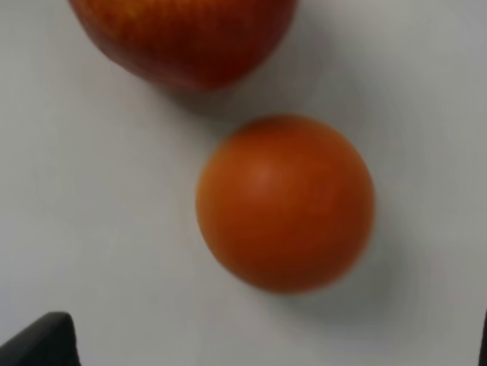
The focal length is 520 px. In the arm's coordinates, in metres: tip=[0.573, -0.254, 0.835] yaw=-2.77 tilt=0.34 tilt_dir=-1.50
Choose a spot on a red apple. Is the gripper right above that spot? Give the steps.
Red apple: at (183, 31)
Where the gripper would land: (257, 255)
Error right in the image ≈ -0.025 m
Error up in the image ≈ 0.072 m
Image right, in the arm's axes = (cos(yaw), sin(yaw)) = (cos(-2.77), sin(-2.77)) = (-0.932, -0.363)
Image up, in the arm's axes = (-sin(yaw), cos(yaw)) = (0.363, -0.932)
Move = error right × image right + error up × image up = -0.025 × (-0.932, -0.363) + 0.072 × (0.363, -0.932) = (0.049, -0.058) m
New position = tip + move = (0.573, -0.254) + (0.049, -0.058) = (0.622, -0.312) m
Distance to move = √(0.049² + (-0.058)²) = 0.076 m
Lined up (within 0.02 m)? 0.076 ≥ 0.02, so no
